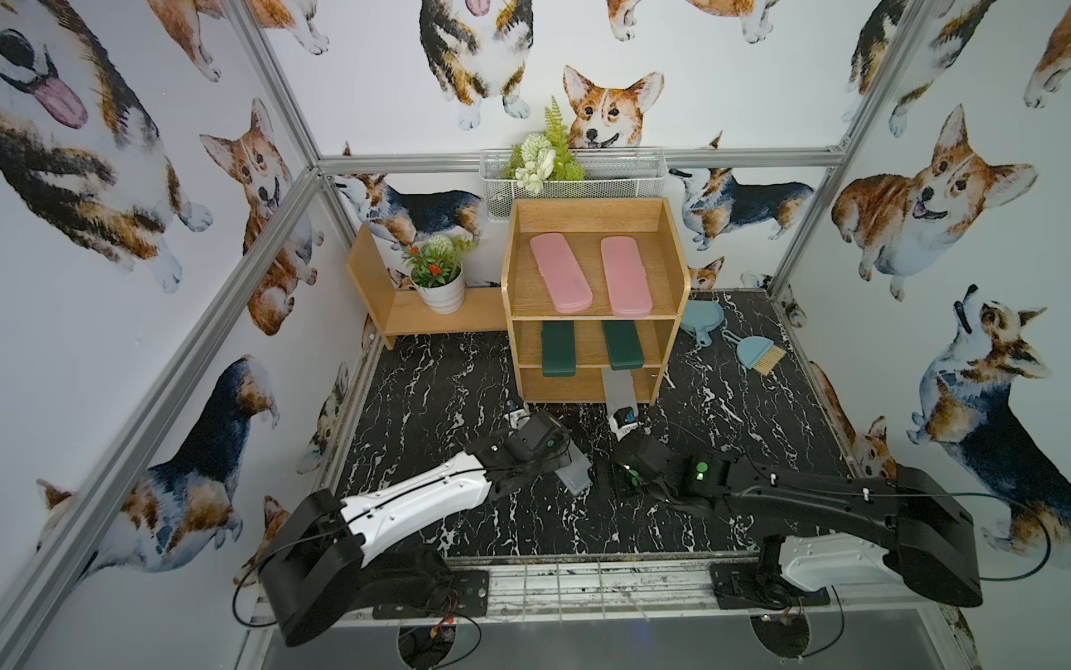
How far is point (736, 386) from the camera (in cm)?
104.0
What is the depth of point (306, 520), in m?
0.435
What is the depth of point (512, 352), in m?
0.838
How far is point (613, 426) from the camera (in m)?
0.757
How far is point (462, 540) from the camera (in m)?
0.816
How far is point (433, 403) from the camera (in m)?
1.015
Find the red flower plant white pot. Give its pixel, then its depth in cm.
(437, 271), 99.5 cm
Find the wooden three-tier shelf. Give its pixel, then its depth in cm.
(662, 258), 86.2 cm
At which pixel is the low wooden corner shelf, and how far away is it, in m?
(397, 312), 1.117 m
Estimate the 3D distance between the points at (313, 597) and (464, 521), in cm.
45.2
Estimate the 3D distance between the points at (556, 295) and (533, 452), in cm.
29.1
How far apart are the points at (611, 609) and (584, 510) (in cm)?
17.3
